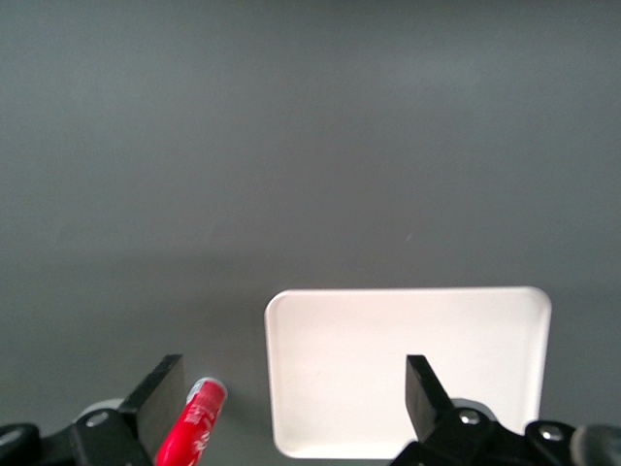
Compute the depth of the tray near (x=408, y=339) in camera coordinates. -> 0.519 metres
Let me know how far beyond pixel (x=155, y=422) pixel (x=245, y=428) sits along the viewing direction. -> 0.445 metres
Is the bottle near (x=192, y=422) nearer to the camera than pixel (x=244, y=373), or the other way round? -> The bottle near (x=192, y=422)
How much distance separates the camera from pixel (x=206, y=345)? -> 0.533 metres
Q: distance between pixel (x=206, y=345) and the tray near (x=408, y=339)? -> 0.285 metres
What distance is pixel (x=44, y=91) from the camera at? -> 0.465 metres
